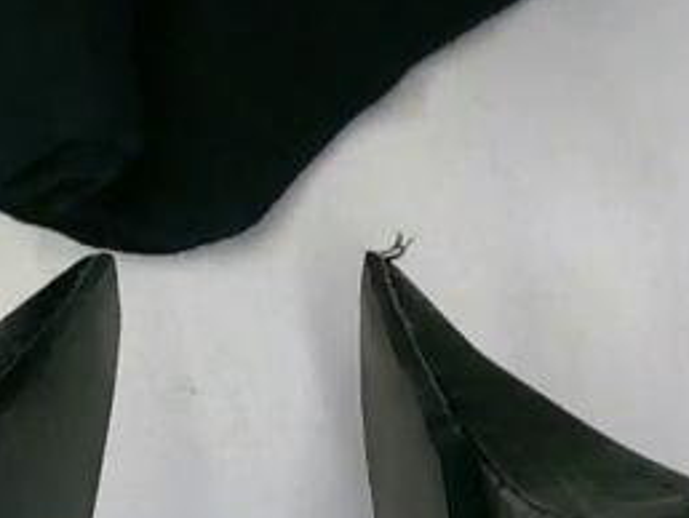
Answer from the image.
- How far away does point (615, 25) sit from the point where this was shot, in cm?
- 21.4 cm.
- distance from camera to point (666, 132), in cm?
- 22.1 cm.
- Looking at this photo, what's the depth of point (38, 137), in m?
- 0.188 m.
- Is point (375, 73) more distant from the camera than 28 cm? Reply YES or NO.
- NO.
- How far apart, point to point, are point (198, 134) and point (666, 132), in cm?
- 9.7 cm.
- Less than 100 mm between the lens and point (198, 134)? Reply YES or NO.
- NO.
